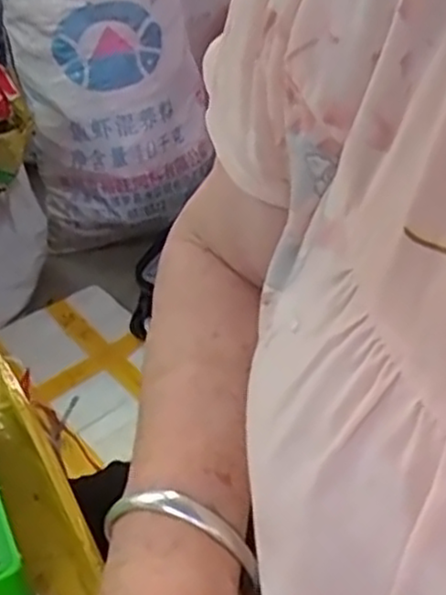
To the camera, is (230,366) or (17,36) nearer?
(230,366)

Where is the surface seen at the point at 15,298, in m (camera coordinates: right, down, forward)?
(-0.434, 0.002, 1.494)

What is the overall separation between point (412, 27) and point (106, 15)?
1.217 metres

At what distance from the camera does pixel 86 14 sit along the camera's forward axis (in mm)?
1302

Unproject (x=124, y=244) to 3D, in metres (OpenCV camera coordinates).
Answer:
(-0.219, -0.118, 1.604)

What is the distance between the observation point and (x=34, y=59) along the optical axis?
137.0cm

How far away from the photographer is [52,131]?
56.09 inches

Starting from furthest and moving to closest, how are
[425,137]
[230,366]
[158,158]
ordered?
[158,158] > [230,366] > [425,137]

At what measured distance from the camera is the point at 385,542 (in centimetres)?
20.9

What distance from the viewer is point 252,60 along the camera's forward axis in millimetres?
263

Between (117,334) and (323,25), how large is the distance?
1229 millimetres

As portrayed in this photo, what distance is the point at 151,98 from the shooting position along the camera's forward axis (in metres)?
1.423

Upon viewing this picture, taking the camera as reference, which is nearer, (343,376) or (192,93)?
(343,376)

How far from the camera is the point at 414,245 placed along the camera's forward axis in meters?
0.206

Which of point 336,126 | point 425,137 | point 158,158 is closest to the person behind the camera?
point 425,137

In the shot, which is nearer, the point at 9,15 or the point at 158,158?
the point at 9,15

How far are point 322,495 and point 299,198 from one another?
100mm

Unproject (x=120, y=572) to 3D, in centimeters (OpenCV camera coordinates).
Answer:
(-3.7, 9.7, 26.0)

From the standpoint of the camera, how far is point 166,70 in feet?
4.627

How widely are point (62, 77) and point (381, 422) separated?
1306 millimetres

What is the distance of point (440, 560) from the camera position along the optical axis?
19.7 centimetres

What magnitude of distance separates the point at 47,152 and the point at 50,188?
0.091 m

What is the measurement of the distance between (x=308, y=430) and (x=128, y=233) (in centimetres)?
140.8
